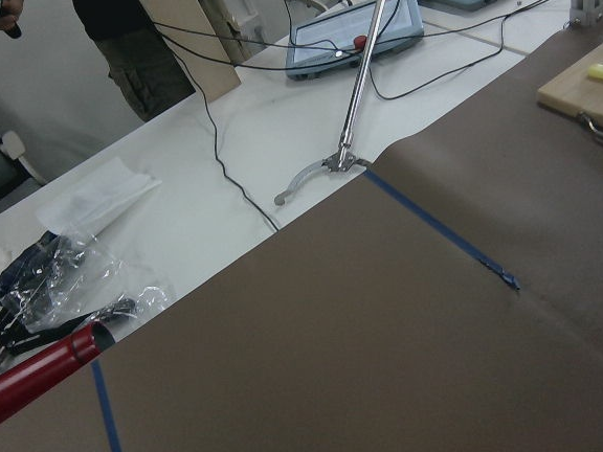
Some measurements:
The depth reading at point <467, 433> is 378mm.
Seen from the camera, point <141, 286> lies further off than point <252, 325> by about 263mm.
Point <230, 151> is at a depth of 952mm.
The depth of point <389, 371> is 433mm.
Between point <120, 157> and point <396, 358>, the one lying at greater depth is point <120, 157>.
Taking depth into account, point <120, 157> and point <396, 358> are 862mm apart.
